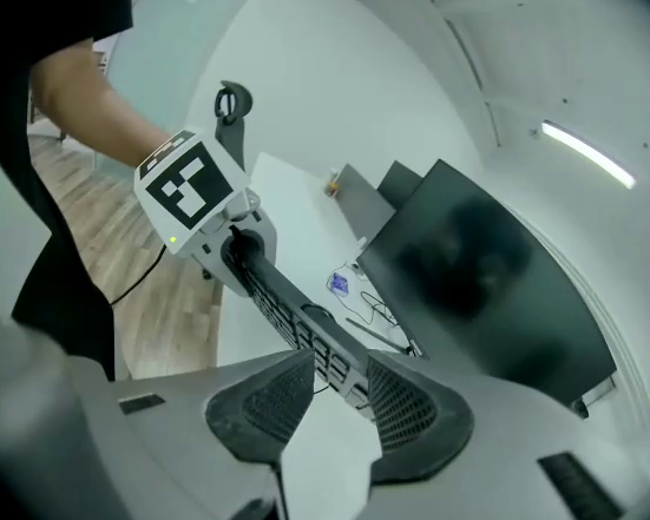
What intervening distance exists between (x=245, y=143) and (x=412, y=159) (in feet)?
7.071

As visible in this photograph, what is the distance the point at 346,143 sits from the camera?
6.125 feet

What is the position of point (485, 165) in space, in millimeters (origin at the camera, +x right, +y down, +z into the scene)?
(3098, -1895, 2463)

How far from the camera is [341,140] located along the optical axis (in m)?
1.839

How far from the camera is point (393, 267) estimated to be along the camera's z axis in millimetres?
448

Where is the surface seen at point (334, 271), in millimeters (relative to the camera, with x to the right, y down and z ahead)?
(34, 42, 637)

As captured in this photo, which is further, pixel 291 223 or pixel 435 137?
pixel 435 137

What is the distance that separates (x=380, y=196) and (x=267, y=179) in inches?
24.31

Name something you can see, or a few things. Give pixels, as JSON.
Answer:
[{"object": "keyboard", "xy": [303, 328]}]

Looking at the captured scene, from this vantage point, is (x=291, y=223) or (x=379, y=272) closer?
(x=379, y=272)

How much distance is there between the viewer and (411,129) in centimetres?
186.2

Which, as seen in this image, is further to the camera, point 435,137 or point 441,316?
point 435,137

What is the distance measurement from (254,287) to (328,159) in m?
2.149

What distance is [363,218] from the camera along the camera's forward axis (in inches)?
36.91

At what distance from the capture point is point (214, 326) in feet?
3.272

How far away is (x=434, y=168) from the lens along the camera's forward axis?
1.161 ft

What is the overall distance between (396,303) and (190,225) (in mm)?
452

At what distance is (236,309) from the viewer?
1.159 ft
